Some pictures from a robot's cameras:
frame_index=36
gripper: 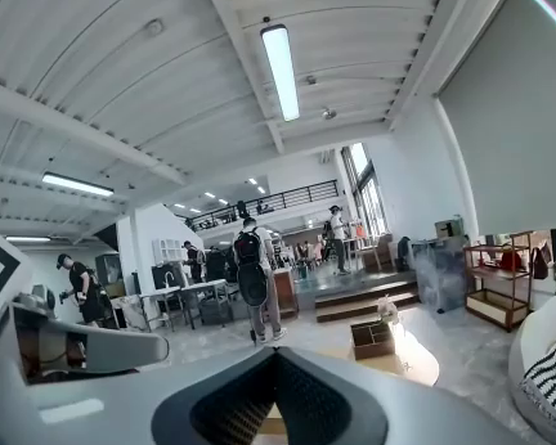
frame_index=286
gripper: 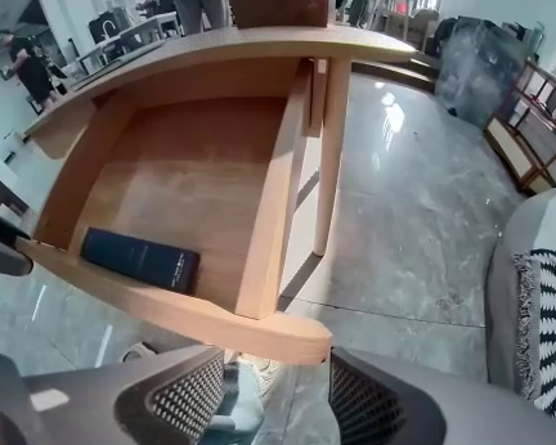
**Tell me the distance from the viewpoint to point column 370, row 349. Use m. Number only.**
0.36

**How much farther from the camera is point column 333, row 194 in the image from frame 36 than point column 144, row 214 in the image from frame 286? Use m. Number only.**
4.64

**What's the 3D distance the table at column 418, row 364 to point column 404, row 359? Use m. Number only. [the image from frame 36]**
0.07

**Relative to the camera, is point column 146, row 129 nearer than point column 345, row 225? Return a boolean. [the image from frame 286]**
True

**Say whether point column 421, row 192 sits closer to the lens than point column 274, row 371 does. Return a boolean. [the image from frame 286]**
False

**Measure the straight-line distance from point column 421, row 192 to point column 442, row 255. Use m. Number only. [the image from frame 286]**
0.26

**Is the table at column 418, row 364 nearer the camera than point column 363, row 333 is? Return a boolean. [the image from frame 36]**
True

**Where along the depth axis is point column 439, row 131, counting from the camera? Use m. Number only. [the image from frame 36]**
1.79

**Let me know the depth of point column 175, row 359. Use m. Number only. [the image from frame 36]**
1.79

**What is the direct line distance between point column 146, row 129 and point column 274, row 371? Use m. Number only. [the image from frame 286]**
0.52

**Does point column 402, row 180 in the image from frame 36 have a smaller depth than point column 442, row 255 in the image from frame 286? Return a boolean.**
False

